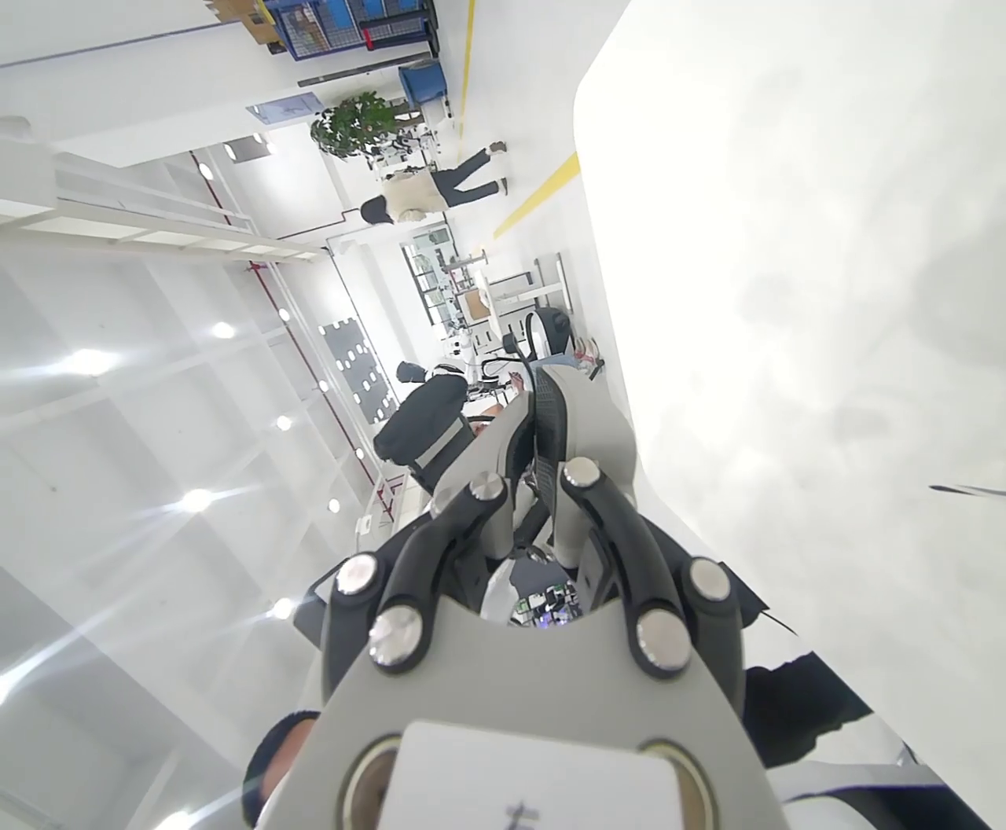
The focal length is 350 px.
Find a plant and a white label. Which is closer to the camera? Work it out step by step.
Plant: at (354, 128), depth ≈ 439.1 cm
White label: at (456, 776), depth ≈ 4.3 cm
Comparison: 4.3 < 439.1
Closer to the camera: white label
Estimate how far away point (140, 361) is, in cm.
373.6
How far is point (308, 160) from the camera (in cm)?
566.0
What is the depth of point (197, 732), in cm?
307.4
